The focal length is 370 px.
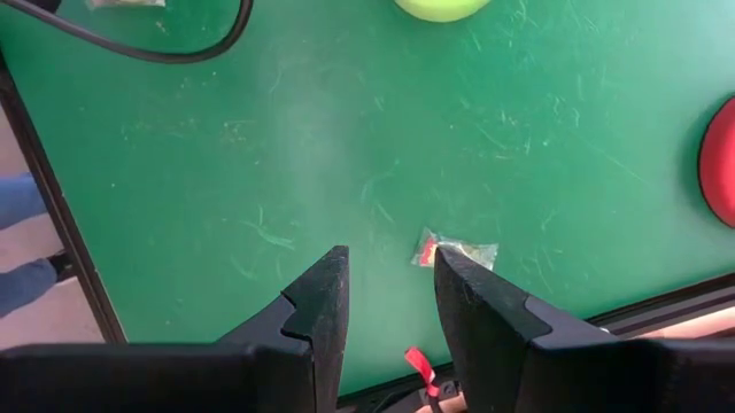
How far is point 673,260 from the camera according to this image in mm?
352

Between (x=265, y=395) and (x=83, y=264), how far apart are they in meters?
0.412

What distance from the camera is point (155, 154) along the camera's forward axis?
0.345 m

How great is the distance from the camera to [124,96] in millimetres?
338

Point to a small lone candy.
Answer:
[430, 249]

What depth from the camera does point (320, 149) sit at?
343 millimetres

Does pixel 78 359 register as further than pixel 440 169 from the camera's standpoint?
No

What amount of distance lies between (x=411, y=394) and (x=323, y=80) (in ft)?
0.999

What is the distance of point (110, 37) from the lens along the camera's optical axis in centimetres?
33.2

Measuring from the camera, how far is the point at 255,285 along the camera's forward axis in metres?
0.359

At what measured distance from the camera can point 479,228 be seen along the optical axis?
0.350 meters

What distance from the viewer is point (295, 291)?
7.7 cm

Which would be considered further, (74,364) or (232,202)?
(232,202)

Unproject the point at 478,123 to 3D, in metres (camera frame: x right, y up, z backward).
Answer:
(0.103, 0.074, -0.339)

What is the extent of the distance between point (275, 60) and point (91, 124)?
181mm

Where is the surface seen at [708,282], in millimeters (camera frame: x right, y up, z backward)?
(327, -75, -352)

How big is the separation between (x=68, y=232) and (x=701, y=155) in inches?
23.46
